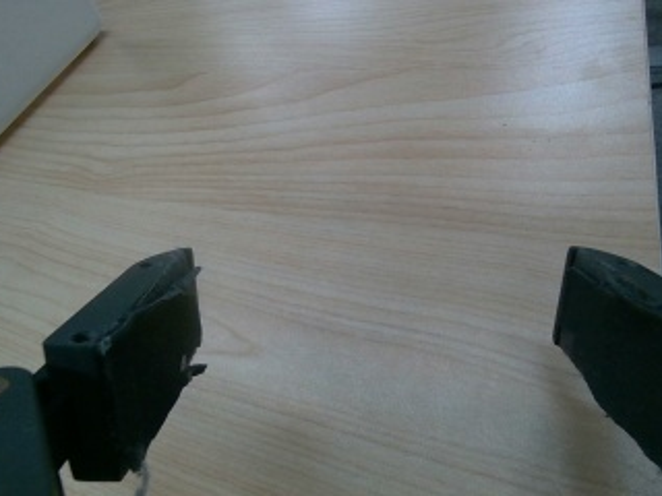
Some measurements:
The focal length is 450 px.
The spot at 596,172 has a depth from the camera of 5.4 inches.
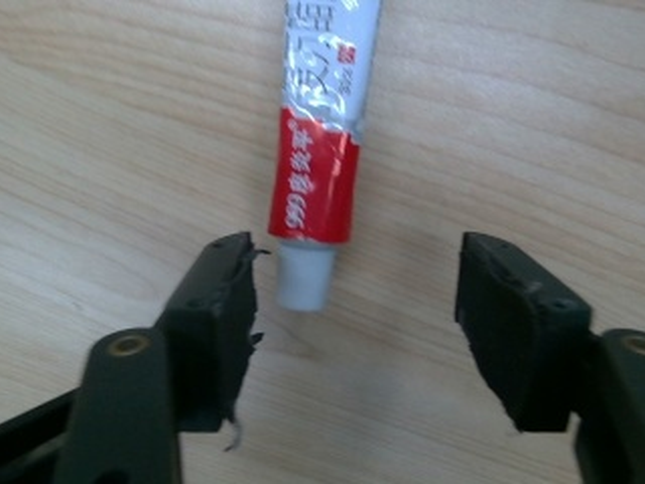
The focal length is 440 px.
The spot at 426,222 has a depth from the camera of 4.8 inches.
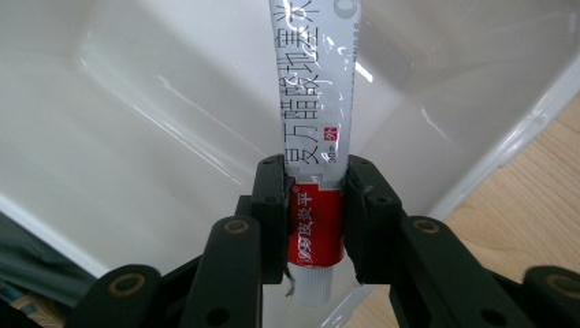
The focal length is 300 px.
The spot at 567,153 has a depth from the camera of 8.1 inches.
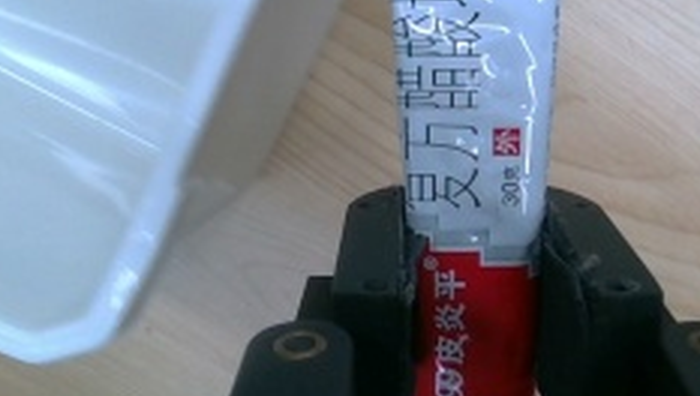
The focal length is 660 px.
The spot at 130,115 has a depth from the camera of 10.5 inches.
